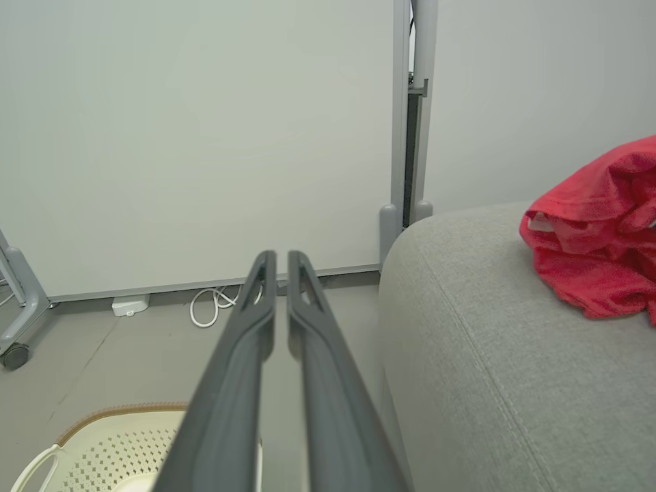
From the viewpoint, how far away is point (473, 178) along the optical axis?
785 millimetres

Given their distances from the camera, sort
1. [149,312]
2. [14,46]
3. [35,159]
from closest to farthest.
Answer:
[14,46] → [35,159] → [149,312]

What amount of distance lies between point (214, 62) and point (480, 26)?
0.493m

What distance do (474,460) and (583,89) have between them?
2.485 ft

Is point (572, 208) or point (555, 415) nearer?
point (555, 415)

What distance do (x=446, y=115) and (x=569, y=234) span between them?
49.7 centimetres

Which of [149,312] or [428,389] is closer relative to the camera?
[428,389]

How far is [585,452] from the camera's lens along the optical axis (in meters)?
0.211

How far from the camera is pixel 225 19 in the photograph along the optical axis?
579mm

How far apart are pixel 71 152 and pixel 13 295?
70.8 centimetres

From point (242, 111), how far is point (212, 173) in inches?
5.88

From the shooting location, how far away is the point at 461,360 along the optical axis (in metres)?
0.304

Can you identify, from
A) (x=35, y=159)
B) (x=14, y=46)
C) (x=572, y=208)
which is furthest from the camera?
(x=35, y=159)

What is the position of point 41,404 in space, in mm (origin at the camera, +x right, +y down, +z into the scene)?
(-613, 342, 632)

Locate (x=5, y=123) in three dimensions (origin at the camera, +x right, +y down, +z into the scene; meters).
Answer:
(-0.684, -0.263, 0.612)

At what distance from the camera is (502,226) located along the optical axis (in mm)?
437

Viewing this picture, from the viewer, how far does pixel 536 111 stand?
71.9cm

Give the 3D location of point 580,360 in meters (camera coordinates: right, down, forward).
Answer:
(0.181, 0.082, 0.259)

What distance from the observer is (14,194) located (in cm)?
68.8

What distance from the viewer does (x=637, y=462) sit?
0.198 meters

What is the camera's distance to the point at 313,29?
1.986ft

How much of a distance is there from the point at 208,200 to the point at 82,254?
37.8 cm

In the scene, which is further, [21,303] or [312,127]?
[21,303]
